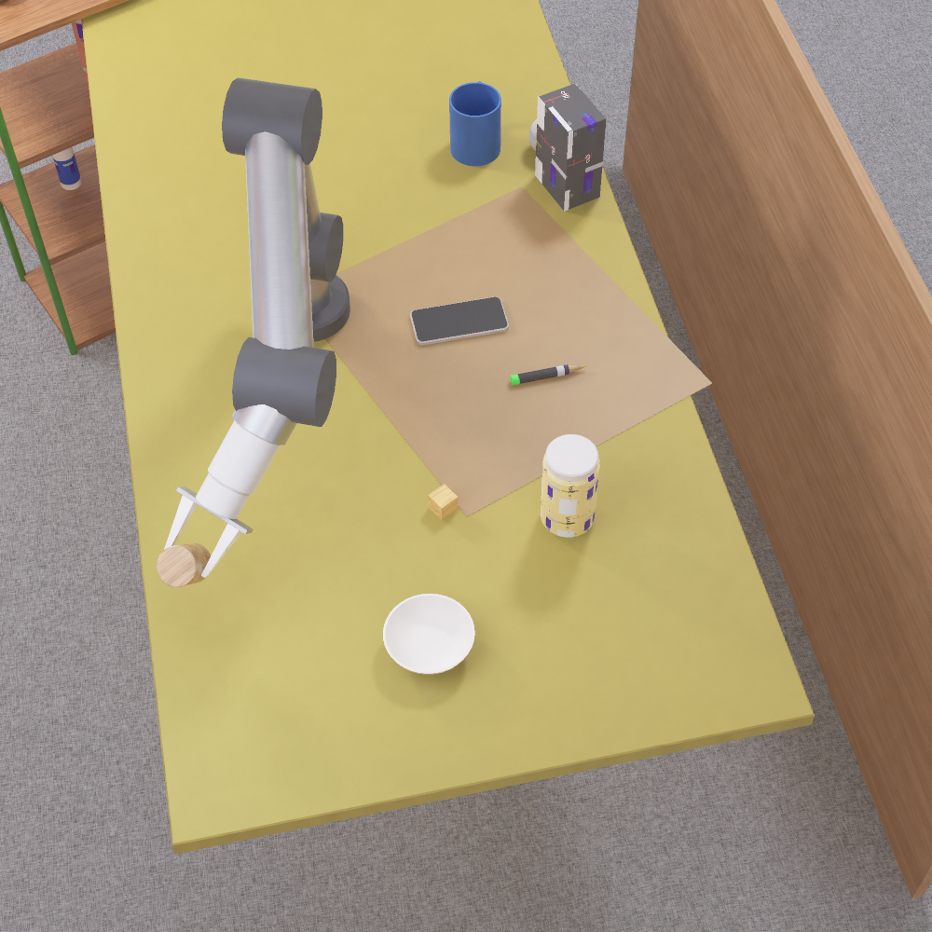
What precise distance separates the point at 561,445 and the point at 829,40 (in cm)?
231.1

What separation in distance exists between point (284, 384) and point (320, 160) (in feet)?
2.614

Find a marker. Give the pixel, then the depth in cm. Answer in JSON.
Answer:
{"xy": [543, 374], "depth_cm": 231.4}

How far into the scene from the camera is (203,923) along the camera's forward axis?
103.65 inches

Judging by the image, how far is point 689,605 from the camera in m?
2.093

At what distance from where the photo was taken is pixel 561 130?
2.418 metres

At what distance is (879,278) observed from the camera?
7.615ft

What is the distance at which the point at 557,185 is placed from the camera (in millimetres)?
2513

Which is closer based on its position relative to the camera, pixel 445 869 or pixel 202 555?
pixel 202 555

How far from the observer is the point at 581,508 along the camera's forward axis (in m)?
2.101

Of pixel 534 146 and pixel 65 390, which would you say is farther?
pixel 65 390

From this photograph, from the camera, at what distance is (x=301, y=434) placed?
2269 millimetres

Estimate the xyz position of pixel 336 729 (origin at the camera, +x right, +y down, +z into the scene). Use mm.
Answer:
(-163, 333, 1990)

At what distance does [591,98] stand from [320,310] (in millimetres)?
1715

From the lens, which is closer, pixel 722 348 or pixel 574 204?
pixel 574 204

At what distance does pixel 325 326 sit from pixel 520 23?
806mm

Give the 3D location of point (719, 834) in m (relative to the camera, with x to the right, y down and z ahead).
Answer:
(0.438, 0.636, 2.718)

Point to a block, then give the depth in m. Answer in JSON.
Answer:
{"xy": [443, 501], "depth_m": 2.161}

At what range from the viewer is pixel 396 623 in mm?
2058
